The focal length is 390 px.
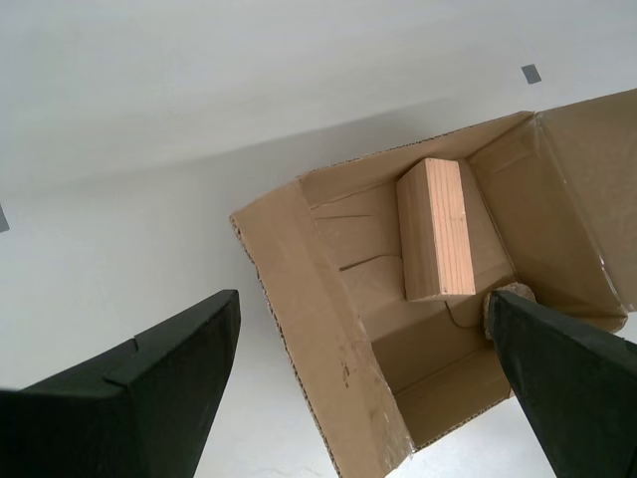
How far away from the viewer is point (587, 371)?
71mm

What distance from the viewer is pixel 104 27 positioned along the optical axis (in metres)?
0.36

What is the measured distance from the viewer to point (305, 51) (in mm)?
417

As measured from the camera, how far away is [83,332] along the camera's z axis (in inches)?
11.97

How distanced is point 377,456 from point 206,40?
1.277 ft

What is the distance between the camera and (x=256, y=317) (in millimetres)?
346

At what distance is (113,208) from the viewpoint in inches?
12.97

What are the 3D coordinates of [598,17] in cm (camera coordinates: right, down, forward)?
(39.7, -32.5, 55.9)

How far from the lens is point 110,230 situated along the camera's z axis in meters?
0.33

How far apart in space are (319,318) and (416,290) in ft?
0.53

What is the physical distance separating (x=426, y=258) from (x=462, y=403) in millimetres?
119

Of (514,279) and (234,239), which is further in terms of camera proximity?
(514,279)

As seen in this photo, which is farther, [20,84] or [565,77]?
[565,77]

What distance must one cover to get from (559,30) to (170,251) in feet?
1.90

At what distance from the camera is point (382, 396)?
9.47 inches

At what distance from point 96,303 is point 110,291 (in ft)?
0.04

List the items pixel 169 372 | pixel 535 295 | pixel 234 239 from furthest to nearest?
1. pixel 535 295
2. pixel 234 239
3. pixel 169 372

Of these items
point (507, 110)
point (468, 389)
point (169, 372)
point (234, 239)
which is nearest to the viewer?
point (169, 372)

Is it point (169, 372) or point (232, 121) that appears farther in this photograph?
point (232, 121)

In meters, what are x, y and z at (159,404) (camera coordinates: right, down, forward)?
(-0.027, 0.027, 0.066)

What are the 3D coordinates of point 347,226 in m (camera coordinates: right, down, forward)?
(0.025, -0.017, 0.380)

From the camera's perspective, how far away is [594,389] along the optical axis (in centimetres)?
6.9

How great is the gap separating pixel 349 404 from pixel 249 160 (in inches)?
9.71
